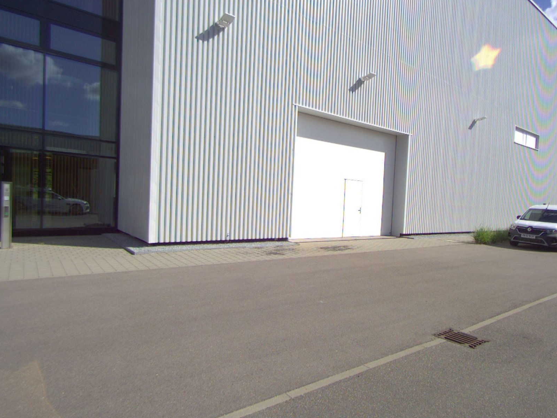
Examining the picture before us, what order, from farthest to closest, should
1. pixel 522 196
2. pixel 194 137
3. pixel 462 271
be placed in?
1. pixel 522 196
2. pixel 194 137
3. pixel 462 271

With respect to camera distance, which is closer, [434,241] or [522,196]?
[434,241]

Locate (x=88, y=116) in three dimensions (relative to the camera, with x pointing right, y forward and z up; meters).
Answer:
(-6.06, 11.06, 2.83)

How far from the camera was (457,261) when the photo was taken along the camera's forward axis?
945 centimetres

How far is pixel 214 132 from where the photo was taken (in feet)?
31.9

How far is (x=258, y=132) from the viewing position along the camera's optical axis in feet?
34.9

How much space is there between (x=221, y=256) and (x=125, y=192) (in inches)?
177

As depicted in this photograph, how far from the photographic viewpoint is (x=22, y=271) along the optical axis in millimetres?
5860

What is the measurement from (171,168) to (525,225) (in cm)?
1366

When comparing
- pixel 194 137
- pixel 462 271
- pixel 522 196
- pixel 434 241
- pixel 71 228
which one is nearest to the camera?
pixel 462 271

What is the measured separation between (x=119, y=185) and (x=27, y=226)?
281 cm

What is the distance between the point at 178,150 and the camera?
9.18 meters

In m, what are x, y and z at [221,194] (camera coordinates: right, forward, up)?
(-1.65, 9.98, 0.40)

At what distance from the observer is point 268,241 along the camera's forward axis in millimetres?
10609

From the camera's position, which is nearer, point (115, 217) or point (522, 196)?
point (115, 217)

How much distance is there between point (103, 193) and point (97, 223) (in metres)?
1.22

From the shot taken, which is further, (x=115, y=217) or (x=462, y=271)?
(x=115, y=217)

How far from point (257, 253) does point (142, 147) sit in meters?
4.13

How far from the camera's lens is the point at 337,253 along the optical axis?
948 cm

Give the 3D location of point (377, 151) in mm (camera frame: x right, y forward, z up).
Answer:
(4321, 15076, 2416)

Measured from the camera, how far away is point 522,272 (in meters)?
8.48

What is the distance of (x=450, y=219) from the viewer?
17869mm

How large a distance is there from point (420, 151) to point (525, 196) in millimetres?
13374
